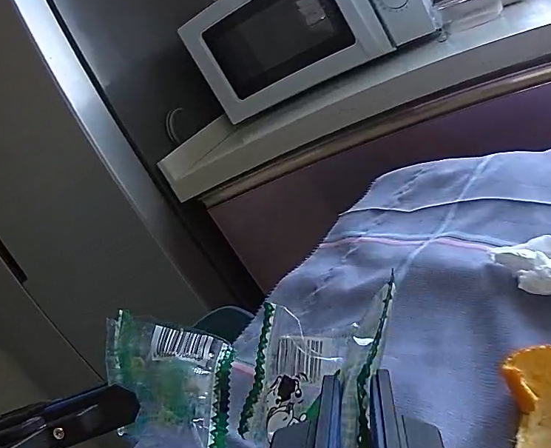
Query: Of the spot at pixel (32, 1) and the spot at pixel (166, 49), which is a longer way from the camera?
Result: I'd go with the spot at pixel (166, 49).
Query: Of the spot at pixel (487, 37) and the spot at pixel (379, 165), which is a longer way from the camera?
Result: I'd go with the spot at pixel (379, 165).
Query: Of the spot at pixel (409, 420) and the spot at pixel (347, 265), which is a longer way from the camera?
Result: I'd go with the spot at pixel (347, 265).
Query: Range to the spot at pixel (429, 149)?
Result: 0.61 m from the camera.
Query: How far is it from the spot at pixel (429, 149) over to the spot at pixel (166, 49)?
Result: Straight line: 0.63 m.
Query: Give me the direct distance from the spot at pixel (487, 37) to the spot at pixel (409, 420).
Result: roughly 0.60 m
